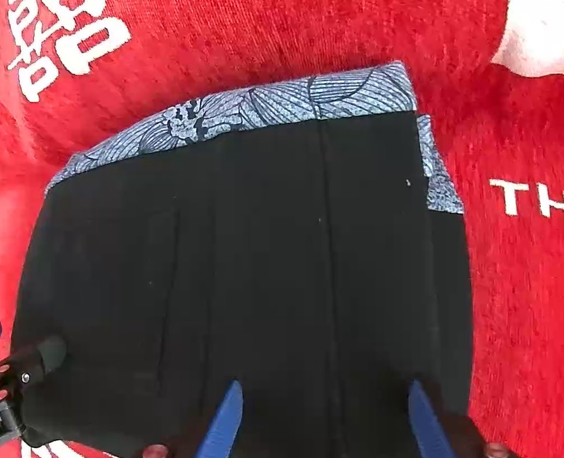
<question>What depth does the camera see pixel (x=324, y=451) at?
[A] 15 cm
[B] 21 cm
[C] 29 cm
[D] 10 cm</question>
<answer>[D]</answer>
<question>What depth does the camera see pixel (x=129, y=376) at?
[A] 7 cm
[B] 1 cm
[C] 3 cm
[D] 14 cm</question>
<answer>[D]</answer>
<question>Distance of pixel (x=464, y=424) from camera < 3.4 cm?
[A] No
[B] Yes</question>
<answer>[A]</answer>
<question>Tell me the distance between the camera and pixel (x=366, y=81).
[A] 8 cm
[B] 15 cm</question>
<answer>[B]</answer>
<question>Judging by depth only, is pixel (x=265, y=95) nearer to the viewer than pixel (x=272, y=420)?
[A] No
[B] Yes</question>
<answer>[A]</answer>
<question>How much distance separates the camera from pixel (x=408, y=365)?
[A] 11 cm
[B] 6 cm</question>
<answer>[A]</answer>
<question>what's the real distance pixel (x=408, y=365) to pixel (x=464, y=424)
[A] 13 cm
[B] 4 cm
[C] 7 cm</question>
<answer>[B]</answer>
